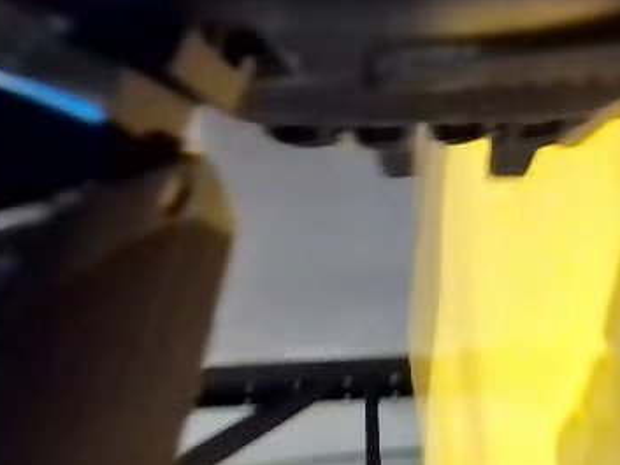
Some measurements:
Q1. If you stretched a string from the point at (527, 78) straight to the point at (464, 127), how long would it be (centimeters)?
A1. 2.1

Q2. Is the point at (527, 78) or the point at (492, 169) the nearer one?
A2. point at (527, 78)

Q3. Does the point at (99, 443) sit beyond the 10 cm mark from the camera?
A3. nope

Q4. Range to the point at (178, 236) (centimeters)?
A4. 6.3

